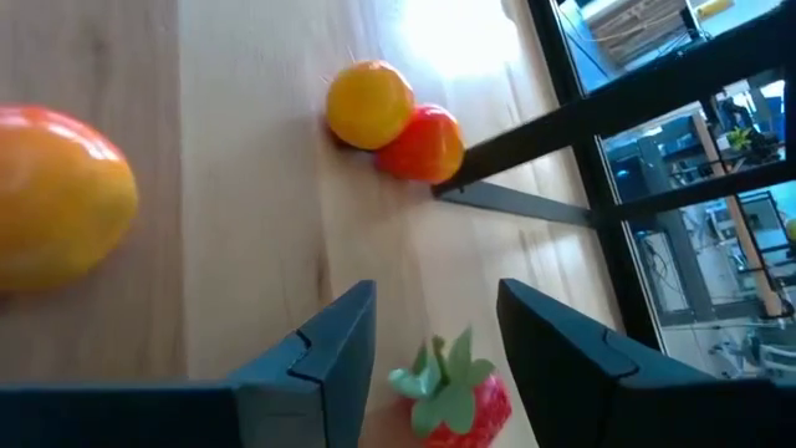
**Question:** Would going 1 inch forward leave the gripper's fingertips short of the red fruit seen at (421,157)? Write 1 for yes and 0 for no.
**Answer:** 1

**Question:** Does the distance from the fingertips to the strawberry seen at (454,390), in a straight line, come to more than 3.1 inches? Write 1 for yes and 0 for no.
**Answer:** 0

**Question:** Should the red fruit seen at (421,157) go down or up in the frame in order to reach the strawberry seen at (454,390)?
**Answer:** down

